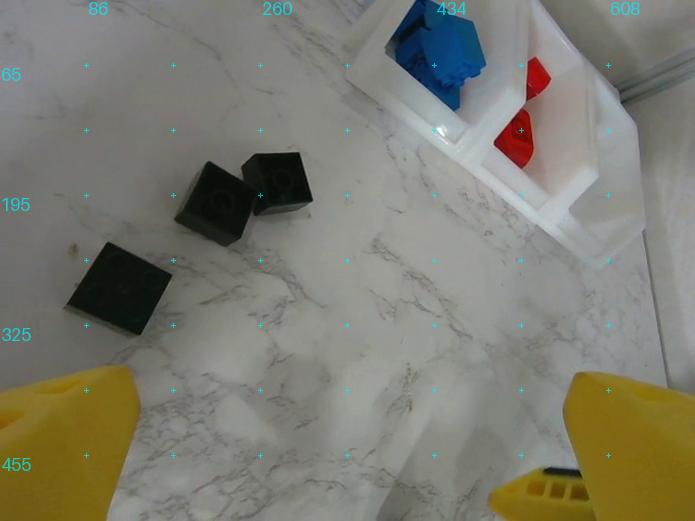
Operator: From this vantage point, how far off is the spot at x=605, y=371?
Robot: 49.5 centimeters.
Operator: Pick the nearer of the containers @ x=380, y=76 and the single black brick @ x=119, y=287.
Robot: The single black brick.
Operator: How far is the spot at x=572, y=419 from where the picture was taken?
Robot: 9.3 centimeters.
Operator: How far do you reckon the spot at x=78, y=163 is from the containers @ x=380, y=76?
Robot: 19.8 centimeters.
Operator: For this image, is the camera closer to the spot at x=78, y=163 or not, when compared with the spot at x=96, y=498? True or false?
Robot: False.
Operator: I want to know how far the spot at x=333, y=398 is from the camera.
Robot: 26.3 centimeters.
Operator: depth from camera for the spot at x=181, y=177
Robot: 23.4 centimeters.
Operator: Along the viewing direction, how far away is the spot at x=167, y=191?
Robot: 22.8 centimeters.
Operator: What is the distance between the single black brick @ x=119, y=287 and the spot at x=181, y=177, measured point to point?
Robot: 7.6 centimeters.
